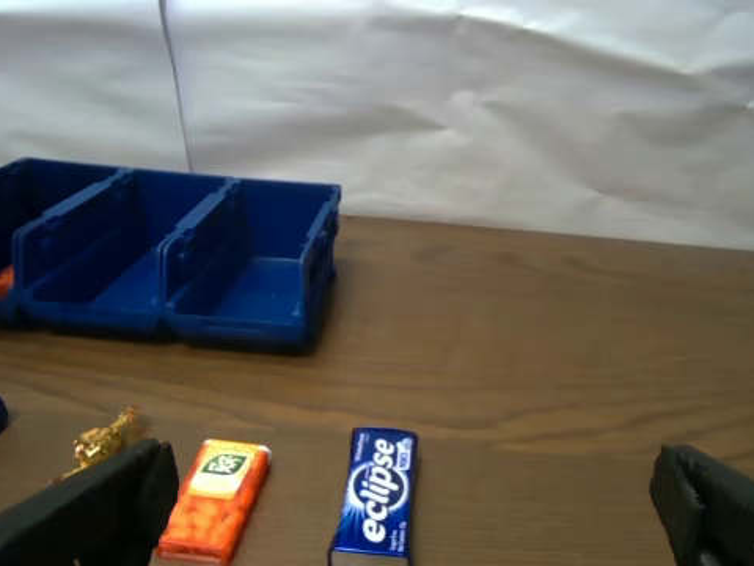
Would a 5.1 inches advance of the TCP along its approach vector fall short of the blue pack at (371, 535)?
1. No
2. Yes
1
Would a 3 inches advance of the TCP along its approach vector fall short of the orange box at (222, 486)?
1. Yes
2. No
1
pointing at the blue pack at (371, 535): required horizontal and vertical move
1. 1.0 inches right; 5.7 inches up
2. 1.0 inches left; 5.7 inches down
3. 1.0 inches left; 5.7 inches up
4. 1.0 inches right; 5.7 inches down
2
Is the orange box at (222, 486) located at the right of the gripper, in this picture?
1. Yes
2. No
2
